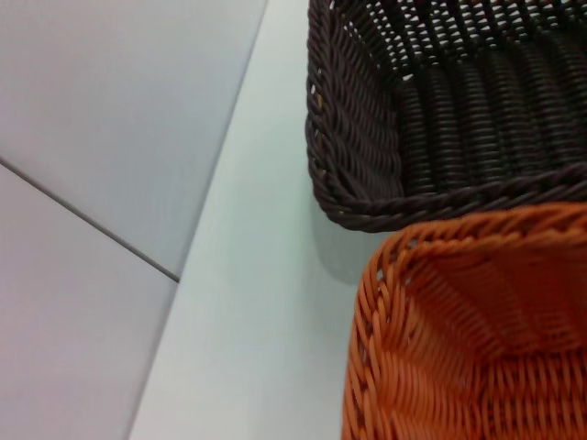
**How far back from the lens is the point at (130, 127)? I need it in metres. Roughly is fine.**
0.45 metres

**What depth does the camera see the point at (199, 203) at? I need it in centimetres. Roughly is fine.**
52 centimetres

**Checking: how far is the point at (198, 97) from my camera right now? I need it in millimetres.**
523 millimetres

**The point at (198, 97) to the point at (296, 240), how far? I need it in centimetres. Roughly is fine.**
18 centimetres

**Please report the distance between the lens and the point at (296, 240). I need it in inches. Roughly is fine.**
17 inches

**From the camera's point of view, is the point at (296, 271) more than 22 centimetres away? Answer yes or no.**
yes

